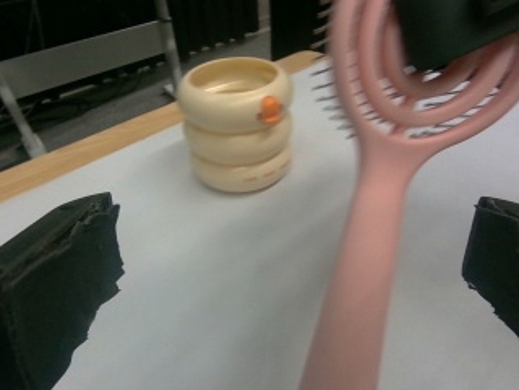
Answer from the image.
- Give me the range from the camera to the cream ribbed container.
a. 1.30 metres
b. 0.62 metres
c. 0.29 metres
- c. 0.29 metres
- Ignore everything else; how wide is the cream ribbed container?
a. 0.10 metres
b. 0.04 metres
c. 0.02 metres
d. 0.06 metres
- a. 0.10 metres
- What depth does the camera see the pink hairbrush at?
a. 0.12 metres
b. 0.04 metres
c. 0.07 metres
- a. 0.12 metres
